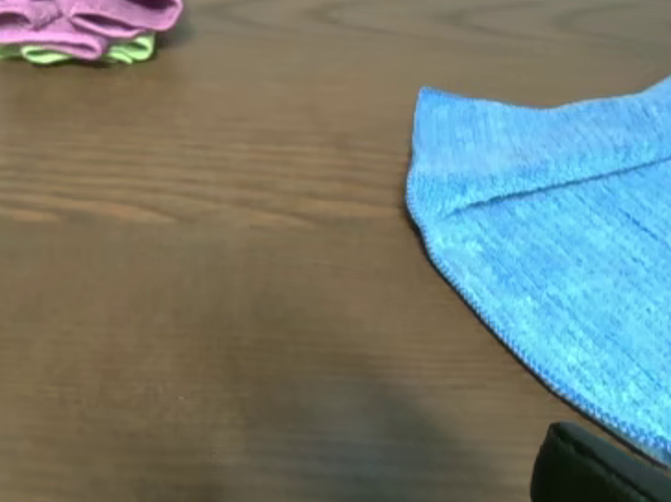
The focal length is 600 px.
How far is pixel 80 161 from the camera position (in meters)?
0.335

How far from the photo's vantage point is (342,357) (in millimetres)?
267

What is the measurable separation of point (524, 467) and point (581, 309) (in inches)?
3.67

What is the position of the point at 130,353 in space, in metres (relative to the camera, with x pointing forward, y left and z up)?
(0.253, 0.089, -0.045)

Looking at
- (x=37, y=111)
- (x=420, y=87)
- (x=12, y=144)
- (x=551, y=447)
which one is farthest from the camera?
(x=420, y=87)

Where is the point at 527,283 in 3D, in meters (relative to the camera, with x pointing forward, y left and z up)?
(0.311, -0.093, -0.016)

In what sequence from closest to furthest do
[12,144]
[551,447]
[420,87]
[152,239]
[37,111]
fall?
1. [551,447]
2. [152,239]
3. [12,144]
4. [37,111]
5. [420,87]

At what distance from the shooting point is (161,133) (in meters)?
0.361

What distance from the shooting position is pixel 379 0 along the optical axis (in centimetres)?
51.9

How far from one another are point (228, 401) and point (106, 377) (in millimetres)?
53

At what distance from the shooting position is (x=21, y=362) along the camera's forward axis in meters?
0.242

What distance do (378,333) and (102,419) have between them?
4.92 inches

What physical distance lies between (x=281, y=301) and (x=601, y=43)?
372 millimetres

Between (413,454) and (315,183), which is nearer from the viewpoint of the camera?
(413,454)

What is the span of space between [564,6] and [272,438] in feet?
1.558

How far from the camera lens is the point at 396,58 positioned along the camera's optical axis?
0.453 meters

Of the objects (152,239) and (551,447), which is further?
(152,239)

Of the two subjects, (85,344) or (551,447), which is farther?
(85,344)

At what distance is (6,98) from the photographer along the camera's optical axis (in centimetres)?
36.8

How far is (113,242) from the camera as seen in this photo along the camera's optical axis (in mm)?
295

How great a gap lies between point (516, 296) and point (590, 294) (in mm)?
38

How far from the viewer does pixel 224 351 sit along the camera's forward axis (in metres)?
0.260

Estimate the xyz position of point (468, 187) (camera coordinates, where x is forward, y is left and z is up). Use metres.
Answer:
(0.341, -0.071, 0.035)
